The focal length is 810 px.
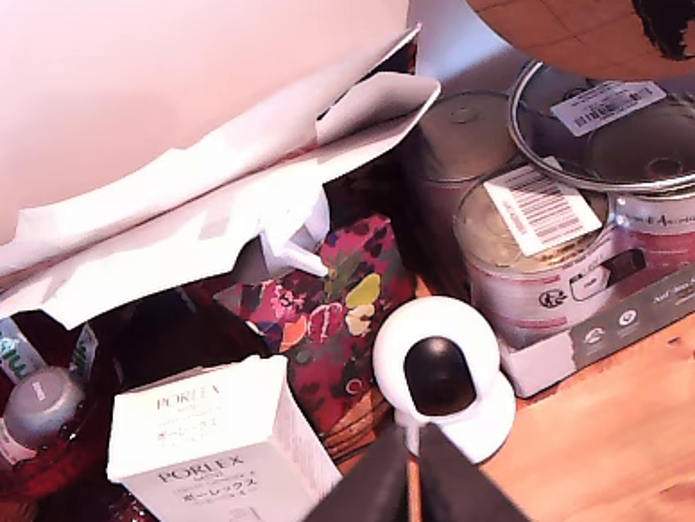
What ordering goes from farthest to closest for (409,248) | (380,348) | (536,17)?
(409,248), (380,348), (536,17)

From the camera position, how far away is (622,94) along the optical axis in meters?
0.58

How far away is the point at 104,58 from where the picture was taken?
57.5 centimetres

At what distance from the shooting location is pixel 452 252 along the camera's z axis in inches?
22.66

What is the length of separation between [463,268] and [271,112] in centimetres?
17.9

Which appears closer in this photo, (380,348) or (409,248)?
(380,348)

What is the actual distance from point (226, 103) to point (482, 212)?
0.22 metres

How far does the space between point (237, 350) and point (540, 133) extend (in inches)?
10.30

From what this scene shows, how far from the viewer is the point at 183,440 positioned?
44.8 centimetres

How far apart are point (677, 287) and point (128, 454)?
37.6cm

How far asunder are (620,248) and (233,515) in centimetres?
29.6

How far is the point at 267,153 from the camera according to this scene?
49.5 cm

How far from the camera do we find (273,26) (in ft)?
1.96

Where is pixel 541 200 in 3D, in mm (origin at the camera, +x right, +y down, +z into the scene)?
(129, -40, 533)

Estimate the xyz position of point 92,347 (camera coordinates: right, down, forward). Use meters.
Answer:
(-0.172, 0.058, 0.557)

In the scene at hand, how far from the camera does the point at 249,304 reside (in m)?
0.49

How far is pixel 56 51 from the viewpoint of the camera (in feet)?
1.84

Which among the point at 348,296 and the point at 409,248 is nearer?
the point at 348,296

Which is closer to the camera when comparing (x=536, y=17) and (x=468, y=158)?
(x=536, y=17)

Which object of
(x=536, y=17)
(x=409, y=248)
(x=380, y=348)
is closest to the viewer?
(x=536, y=17)

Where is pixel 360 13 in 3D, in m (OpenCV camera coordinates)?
(0.010, -0.186, 0.609)

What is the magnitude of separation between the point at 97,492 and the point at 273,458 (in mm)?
225

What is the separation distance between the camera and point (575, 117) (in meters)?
0.58
